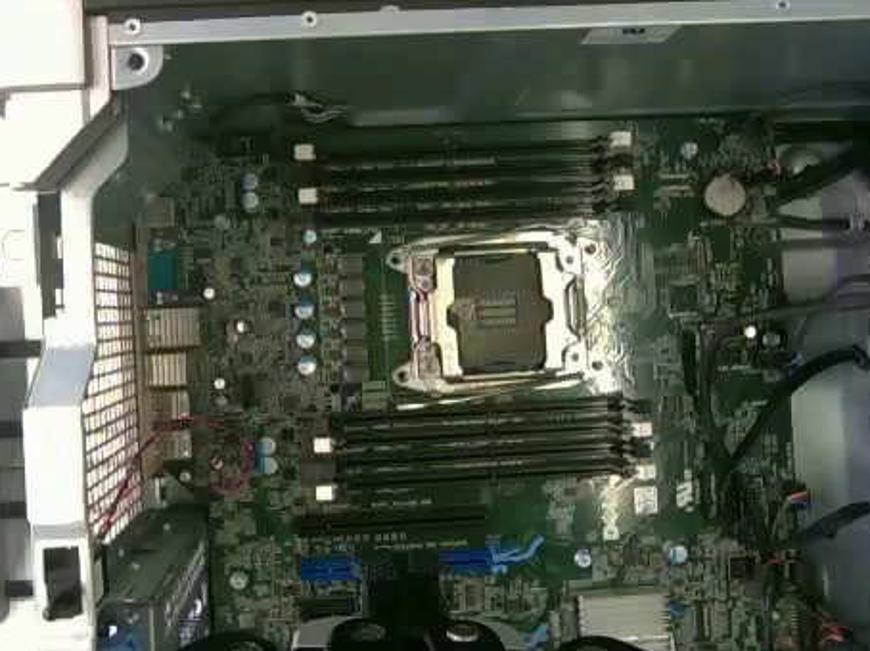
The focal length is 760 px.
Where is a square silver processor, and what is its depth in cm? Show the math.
Position in the image: (497, 303)
Edge pixels: (411, 315), (585, 307)
Size in the image = √((585 − 411)² + (315 − 307)²) = 174 px
Actual size ≈ 8.4 cm
Distance = focal length × actual size / size in the image = 760 × 8.4 / 174 = 36.7 cm
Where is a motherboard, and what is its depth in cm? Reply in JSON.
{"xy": [424, 332], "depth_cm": 35.7}
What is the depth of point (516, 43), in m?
0.233
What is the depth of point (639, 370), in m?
0.365
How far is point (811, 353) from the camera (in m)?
0.368
